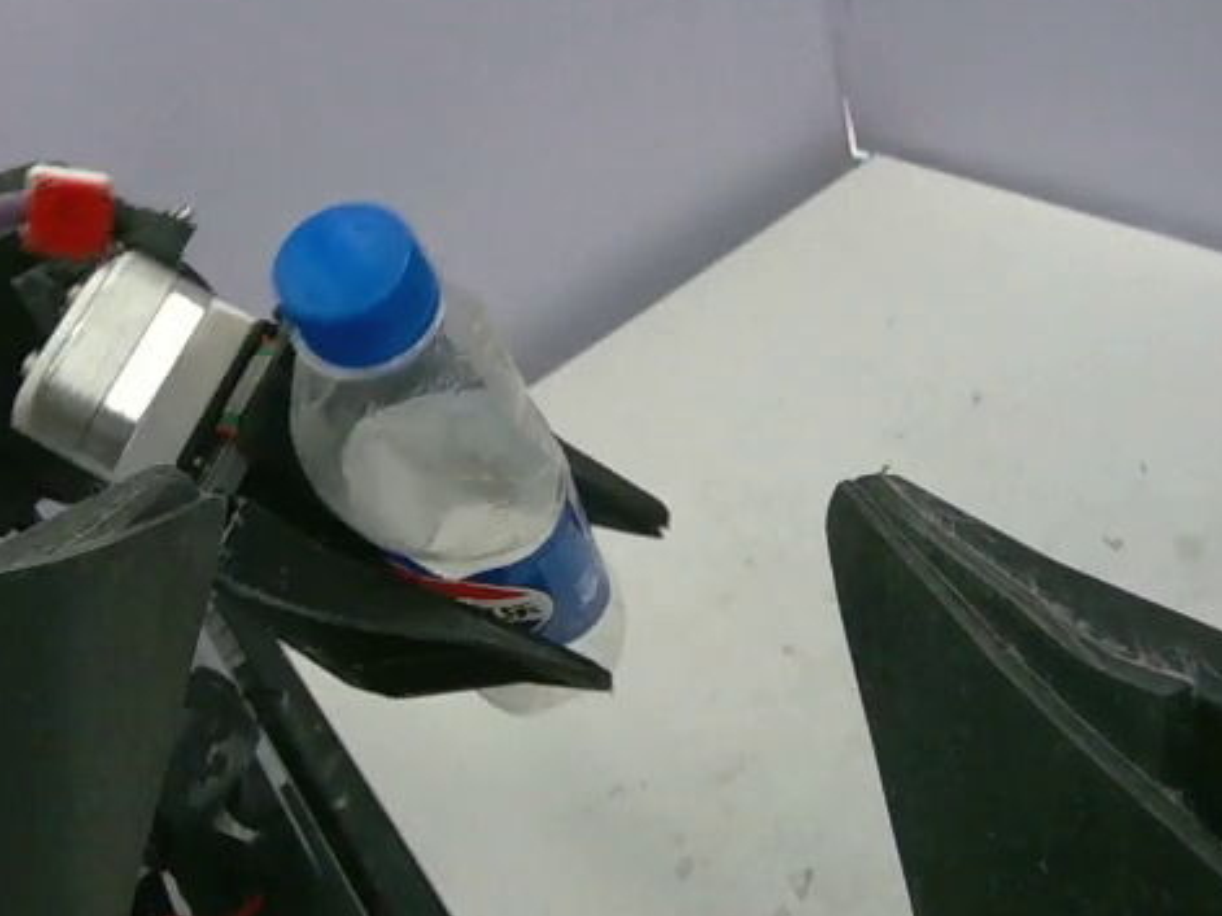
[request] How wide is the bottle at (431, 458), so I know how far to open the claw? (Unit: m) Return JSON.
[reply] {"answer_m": 0.053}
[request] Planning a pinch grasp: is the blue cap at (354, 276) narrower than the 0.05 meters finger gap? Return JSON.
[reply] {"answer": true}
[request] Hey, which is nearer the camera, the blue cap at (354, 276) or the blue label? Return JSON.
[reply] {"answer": "blue cap"}
